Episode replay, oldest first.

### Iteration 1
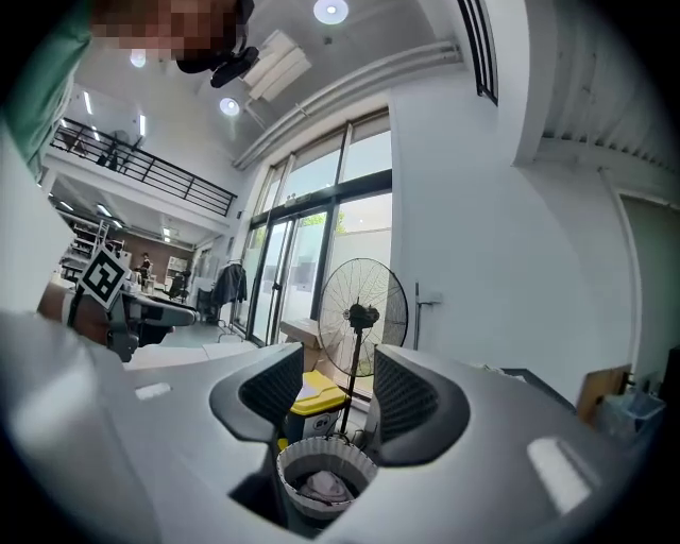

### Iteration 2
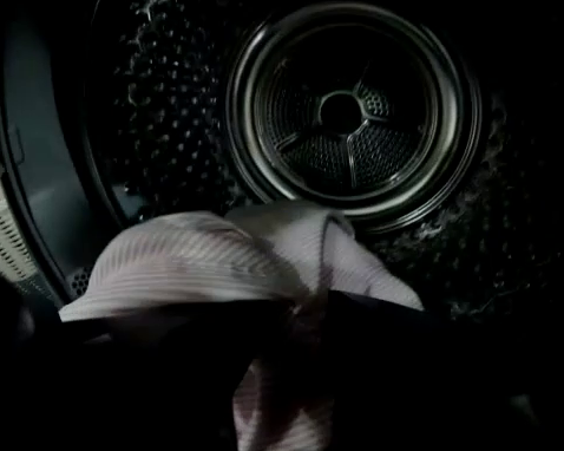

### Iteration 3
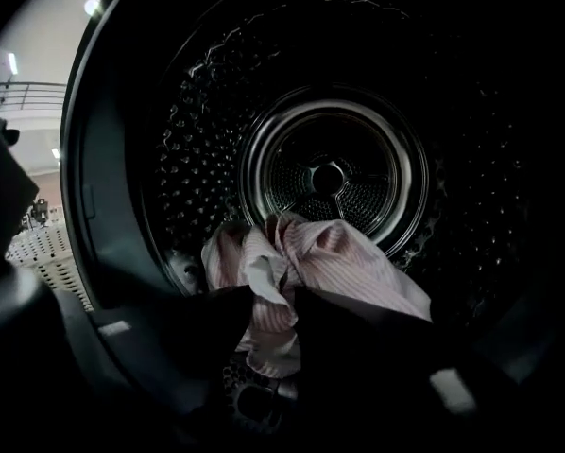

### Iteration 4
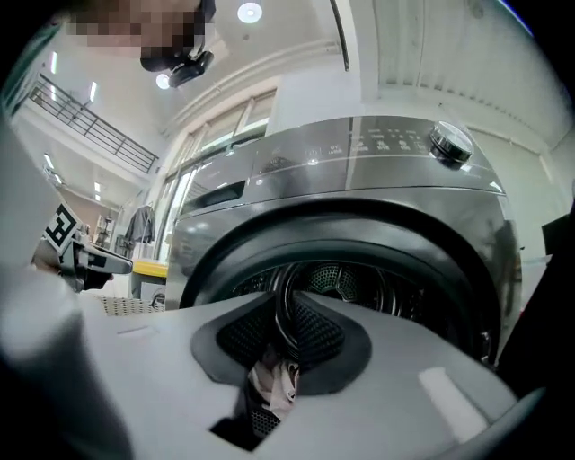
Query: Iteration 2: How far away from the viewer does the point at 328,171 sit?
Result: Close to 1.2 feet.
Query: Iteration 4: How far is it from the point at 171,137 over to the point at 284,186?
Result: Around 20.4 feet.
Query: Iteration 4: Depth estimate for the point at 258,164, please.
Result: Somewhere near 0.6 feet.
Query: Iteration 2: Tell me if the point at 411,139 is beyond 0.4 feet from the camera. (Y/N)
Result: Y.
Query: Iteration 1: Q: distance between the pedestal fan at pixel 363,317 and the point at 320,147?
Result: Somewhere around 11.7 feet.
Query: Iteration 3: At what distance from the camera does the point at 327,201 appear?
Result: Approximately 1.3 feet.
